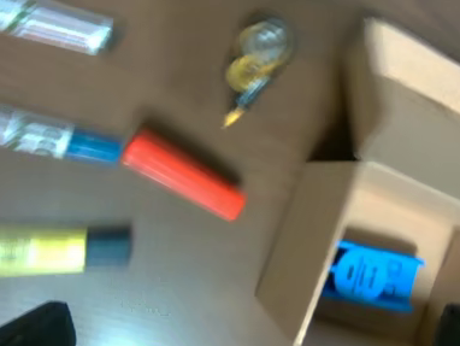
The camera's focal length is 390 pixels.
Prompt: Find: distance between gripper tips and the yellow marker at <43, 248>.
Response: 25.6 cm in a straight line.

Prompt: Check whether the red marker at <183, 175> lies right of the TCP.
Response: No

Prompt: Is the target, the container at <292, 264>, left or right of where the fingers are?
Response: Confirmed: right.

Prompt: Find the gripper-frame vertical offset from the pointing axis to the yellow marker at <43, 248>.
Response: It's 10.1 cm down.

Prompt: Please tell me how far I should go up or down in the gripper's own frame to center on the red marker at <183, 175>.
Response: The gripper should go 5.3 cm down.

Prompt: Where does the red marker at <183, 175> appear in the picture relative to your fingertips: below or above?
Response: The red marker at <183, 175> appears above the fingertips in the picture.

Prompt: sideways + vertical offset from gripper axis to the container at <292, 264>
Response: It's 3.3 cm right and 12.4 cm down in the gripper's frame.

